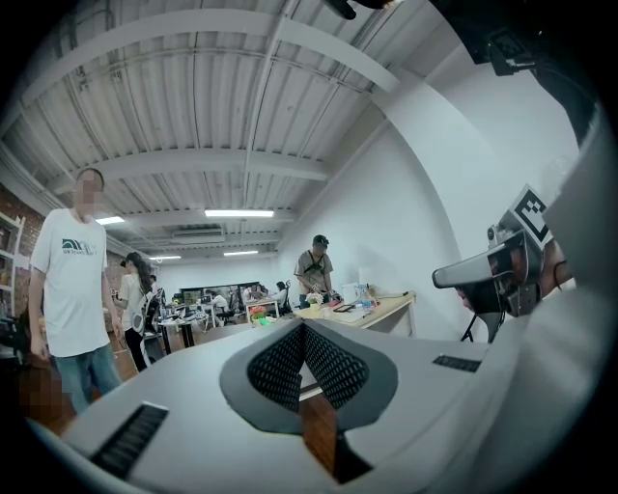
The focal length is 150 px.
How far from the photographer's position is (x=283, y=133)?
5.778 feet

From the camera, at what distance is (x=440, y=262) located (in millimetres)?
1083

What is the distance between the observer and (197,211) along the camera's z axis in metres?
2.90

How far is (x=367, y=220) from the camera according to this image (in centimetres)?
190.3

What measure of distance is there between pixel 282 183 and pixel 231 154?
129.6 centimetres

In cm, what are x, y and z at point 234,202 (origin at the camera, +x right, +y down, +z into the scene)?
(-166.6, -97.4, 304.8)

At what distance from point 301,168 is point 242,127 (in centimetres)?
104.3

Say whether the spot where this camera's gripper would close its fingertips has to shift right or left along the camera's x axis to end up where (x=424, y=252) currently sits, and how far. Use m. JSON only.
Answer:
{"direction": "right", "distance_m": 1.168}

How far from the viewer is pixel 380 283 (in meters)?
1.73

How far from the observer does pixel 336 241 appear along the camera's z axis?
2.57 metres

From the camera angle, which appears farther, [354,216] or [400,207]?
[354,216]

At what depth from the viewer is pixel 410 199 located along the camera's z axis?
1.32m

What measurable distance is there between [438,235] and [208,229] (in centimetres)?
496.0

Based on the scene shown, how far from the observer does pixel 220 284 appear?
467.9cm

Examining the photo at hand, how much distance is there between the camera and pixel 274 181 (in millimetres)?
2768

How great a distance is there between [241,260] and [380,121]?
18.176 ft

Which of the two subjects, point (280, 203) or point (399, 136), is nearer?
point (399, 136)

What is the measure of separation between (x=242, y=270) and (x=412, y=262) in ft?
17.14

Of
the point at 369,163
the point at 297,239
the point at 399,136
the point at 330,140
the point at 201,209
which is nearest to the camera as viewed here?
the point at 399,136

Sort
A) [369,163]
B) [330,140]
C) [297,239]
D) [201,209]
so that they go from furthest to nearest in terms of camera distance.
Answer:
1. [297,239]
2. [201,209]
3. [330,140]
4. [369,163]

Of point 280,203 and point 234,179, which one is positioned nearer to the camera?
point 234,179

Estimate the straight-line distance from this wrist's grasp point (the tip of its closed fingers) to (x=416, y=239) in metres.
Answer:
1.65

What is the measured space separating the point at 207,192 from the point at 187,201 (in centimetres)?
56.2

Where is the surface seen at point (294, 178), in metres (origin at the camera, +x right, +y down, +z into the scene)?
(-0.267, -1.350, 2.778)

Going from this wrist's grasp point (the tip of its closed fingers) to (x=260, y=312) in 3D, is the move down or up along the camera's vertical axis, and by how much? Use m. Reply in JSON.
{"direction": "down", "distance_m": 0.572}

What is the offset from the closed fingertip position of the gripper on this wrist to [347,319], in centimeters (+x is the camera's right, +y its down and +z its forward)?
(28.9, 50.9, 88.5)

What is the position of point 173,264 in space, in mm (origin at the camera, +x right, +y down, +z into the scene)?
(-4767, 721, 4079)
